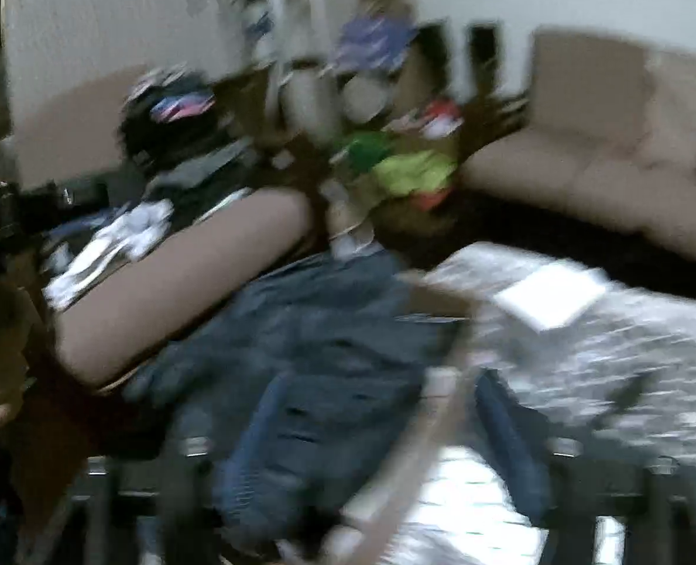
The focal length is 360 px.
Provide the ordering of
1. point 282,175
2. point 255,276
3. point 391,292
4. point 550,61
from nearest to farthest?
point 391,292
point 255,276
point 282,175
point 550,61

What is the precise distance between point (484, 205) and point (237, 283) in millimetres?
850

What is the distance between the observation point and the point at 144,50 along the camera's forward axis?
97.2 centimetres

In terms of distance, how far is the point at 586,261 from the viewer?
38.18 inches

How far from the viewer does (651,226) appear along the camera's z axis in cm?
74.7

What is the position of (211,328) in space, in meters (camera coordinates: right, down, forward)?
(-0.118, 0.040, 0.296)

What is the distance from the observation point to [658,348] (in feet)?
1.180

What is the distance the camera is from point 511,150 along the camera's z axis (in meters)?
1.094

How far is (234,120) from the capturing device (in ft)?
3.838

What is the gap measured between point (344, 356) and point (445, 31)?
180.4cm

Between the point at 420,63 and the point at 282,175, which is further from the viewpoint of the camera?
the point at 420,63

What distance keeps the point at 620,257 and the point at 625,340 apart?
26.18 inches

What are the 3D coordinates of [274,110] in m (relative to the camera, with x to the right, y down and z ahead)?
(-0.249, -0.557, 1.071)

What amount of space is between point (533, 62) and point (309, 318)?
163.8 cm

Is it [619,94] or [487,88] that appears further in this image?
[487,88]

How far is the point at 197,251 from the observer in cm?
75.3

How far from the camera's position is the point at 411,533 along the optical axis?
0.884 ft

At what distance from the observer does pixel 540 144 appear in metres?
1.138

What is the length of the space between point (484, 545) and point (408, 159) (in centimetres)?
134.3

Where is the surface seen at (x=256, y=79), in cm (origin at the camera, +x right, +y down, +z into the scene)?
(-30.4, -64.4, 99.9)

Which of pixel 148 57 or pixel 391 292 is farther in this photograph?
pixel 148 57

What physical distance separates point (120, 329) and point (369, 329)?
605 millimetres

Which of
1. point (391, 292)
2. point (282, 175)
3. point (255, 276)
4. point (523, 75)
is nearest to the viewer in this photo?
point (391, 292)
